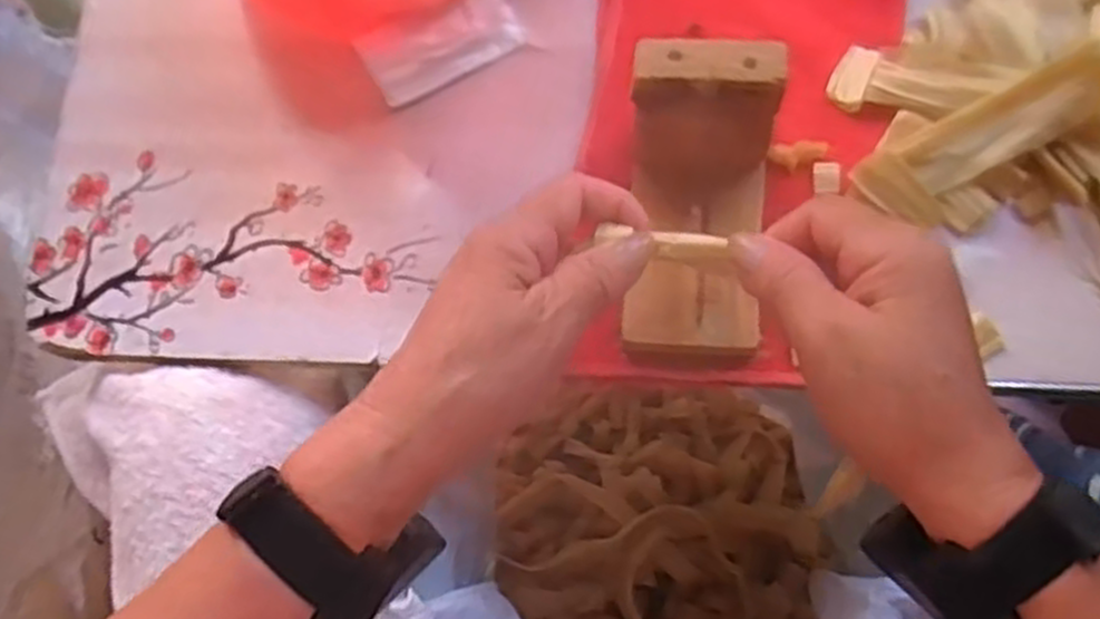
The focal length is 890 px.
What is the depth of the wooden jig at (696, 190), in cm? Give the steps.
Edges: (712, 39), (698, 357)
Real span ≈ 13.3 cm
Span in the image = sqrt((712 - 698)^2 + (357 - 39)^2) = 318 px
Depth = focal length * real span / span in the image = 890 * 13.3 / 318 = 37.2 cm
